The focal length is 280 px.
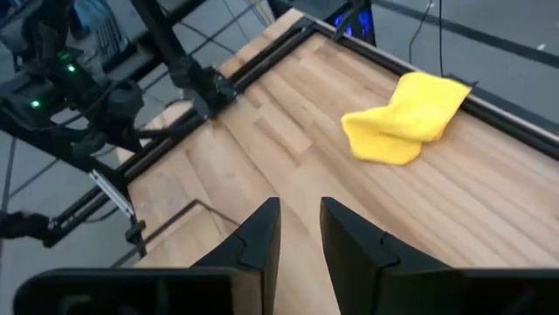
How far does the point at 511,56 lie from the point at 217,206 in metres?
1.857

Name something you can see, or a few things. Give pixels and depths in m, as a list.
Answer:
- yellow cloth (406, 118): 0.546 m

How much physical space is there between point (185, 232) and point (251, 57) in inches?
24.60

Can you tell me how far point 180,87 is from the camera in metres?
0.770

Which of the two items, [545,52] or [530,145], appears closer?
[530,145]

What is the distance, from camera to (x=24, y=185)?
2604 millimetres

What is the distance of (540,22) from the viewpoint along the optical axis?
162.7 centimetres

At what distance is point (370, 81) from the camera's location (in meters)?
0.689

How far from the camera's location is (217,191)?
69.0cm

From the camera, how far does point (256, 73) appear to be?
84.8 cm

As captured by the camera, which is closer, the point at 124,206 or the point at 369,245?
the point at 369,245

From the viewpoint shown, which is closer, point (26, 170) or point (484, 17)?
point (484, 17)

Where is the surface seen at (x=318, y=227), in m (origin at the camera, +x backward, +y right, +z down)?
(-0.550, 0.078, 0.132)

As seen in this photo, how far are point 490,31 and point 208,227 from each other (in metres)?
2.094

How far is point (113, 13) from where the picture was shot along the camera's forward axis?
4.514 feet

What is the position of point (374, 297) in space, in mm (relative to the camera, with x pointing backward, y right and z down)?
(-64, 22, 31)

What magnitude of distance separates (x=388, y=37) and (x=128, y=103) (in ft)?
6.536

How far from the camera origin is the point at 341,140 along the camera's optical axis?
2.077 ft
